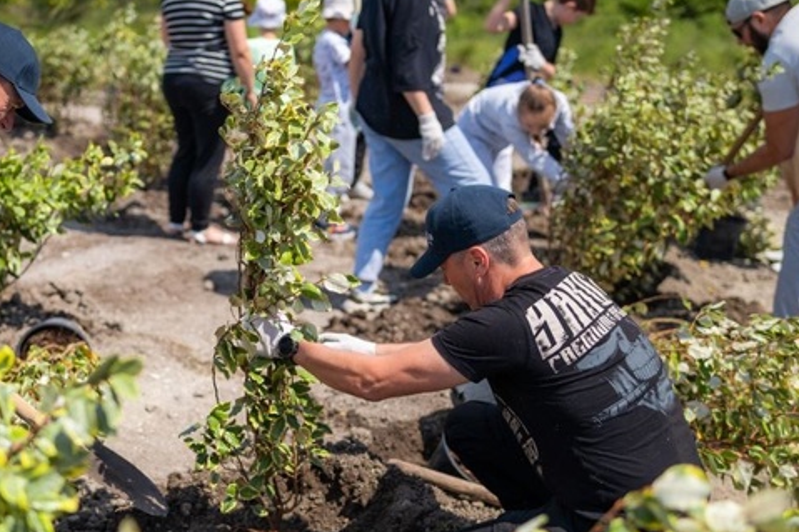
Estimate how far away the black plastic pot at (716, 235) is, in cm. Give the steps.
Opposite edges: (692, 243), (741, 242)
Actual size ≈ 29.5 cm
Size in the image = √((741 - 692)² + (243 - 242)²) = 49 px
Focal length ≈ 1020 px
Depth = focal length · actual size / size in the image = 1020 · 29.5 / 49 = 614.1 cm
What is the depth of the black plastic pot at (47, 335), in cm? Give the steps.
Opposite edges: (14, 349), (87, 335)
Actual size ≈ 30.5 cm
Size in the image = √((87 - 14)² + (349 - 335)²) = 74 px
Depth = focal length · actual size / size in the image = 1020 · 30.5 / 74 = 420.4 cm
